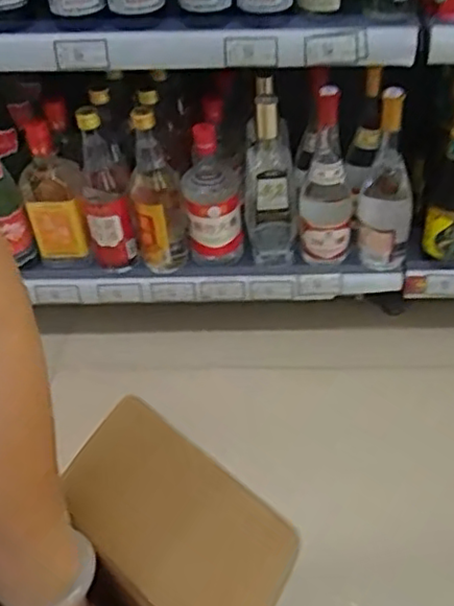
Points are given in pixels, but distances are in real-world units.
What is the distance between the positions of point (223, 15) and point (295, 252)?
356 millimetres

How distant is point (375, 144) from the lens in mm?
894

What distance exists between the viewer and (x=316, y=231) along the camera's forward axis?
2.981ft

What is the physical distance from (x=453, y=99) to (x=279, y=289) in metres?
0.361

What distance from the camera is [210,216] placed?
0.906 meters

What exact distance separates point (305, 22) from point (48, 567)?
2.039 ft

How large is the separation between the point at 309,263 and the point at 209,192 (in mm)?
187

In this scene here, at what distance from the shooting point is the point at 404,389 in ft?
3.302

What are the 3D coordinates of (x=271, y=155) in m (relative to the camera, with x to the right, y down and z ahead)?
(0.061, -0.200, 0.873)

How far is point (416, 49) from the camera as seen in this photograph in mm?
736

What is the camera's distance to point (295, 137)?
3.123 feet

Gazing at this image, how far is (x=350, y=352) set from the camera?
3.419 ft

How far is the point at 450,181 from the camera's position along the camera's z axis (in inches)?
35.44

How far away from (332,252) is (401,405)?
257 mm

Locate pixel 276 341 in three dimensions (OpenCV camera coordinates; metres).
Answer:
(0.080, 0.058, 1.063)

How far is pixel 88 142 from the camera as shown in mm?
860

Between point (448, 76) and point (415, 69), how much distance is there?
84 mm

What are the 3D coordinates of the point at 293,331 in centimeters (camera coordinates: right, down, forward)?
(10.7, 4.3, 105.6)
